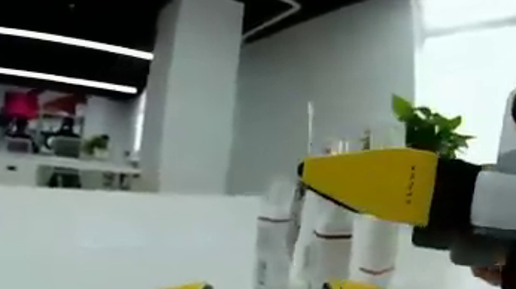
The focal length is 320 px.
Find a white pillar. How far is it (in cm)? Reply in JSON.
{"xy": [193, 76], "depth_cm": 285.2}
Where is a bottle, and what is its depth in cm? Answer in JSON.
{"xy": [328, 259], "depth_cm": 22.5}
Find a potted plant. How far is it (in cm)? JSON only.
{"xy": [431, 133], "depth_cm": 85.6}
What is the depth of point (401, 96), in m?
2.316
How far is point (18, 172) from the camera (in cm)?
176.1
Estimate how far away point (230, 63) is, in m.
3.050
